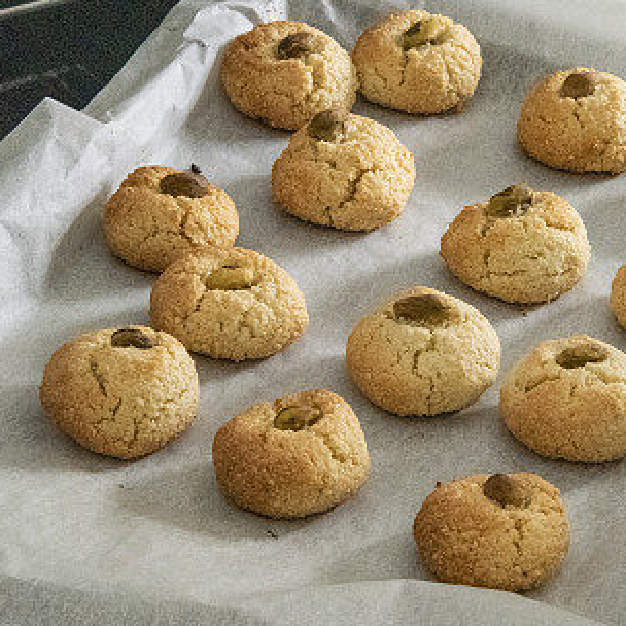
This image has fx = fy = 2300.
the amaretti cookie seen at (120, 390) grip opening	0.053 m.
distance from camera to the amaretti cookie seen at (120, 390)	0.765 m.
